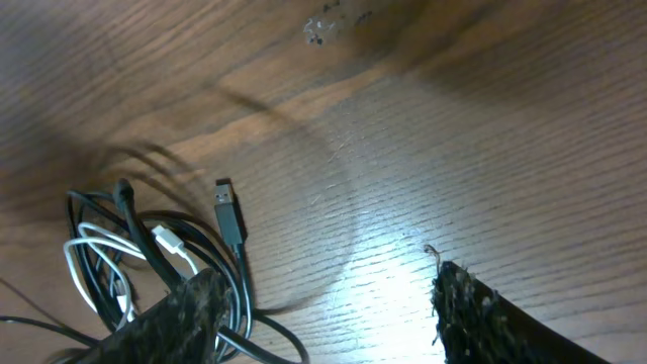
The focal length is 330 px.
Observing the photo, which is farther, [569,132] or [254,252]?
[254,252]

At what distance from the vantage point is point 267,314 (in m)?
0.228

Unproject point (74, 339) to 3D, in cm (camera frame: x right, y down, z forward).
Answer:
(-22.1, 14.2, 29.1)

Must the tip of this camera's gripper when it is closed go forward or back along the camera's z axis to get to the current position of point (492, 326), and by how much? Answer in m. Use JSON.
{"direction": "back", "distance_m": 0.031}

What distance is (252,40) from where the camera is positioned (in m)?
0.189

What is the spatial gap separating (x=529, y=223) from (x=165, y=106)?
226mm

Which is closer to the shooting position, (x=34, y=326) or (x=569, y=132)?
(x=569, y=132)

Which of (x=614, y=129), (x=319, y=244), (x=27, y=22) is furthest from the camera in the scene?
(x=27, y=22)

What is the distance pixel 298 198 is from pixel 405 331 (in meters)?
0.105

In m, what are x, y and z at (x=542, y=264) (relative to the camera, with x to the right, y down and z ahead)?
(0.117, 0.044, 0.172)

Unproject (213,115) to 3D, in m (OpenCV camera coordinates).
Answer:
(-0.067, -0.041, 0.206)

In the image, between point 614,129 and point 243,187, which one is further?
point 243,187

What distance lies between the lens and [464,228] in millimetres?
179

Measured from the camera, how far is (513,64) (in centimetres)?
15.6

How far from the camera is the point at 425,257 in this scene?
18.9 cm

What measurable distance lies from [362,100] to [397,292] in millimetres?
115

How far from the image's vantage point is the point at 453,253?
18.4 cm

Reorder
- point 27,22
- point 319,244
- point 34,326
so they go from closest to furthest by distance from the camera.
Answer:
point 319,244
point 27,22
point 34,326

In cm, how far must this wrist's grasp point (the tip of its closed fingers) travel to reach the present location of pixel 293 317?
14.1

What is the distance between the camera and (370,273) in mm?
200

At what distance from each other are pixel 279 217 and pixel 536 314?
0.512 feet

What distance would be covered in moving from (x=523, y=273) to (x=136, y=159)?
25.3 centimetres

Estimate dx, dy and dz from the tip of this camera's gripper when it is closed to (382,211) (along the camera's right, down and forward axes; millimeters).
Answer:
(36, -17, 95)

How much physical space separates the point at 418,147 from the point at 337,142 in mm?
45

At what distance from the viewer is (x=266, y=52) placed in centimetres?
18.8

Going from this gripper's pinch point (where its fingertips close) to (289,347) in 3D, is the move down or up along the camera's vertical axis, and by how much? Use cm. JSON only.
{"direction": "down", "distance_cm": 8.2}

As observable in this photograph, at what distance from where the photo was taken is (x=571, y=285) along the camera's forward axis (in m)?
0.170
